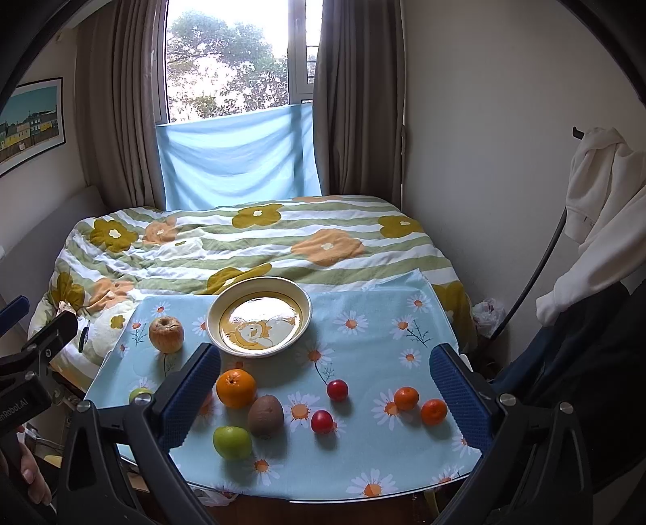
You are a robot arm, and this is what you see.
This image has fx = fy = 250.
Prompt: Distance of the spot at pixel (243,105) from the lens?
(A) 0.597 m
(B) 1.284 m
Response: (B) 1.284 m

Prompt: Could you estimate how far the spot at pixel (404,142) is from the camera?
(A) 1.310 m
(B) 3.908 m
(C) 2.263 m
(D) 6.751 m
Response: (A) 1.310 m

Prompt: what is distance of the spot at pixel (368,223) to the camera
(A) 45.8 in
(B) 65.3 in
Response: (A) 45.8 in

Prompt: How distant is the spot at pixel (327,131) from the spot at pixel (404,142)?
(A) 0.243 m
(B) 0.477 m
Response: (B) 0.477 m

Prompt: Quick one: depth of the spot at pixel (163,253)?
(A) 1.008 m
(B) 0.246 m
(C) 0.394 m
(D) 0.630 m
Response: (A) 1.008 m

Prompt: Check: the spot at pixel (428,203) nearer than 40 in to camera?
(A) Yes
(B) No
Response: (B) No

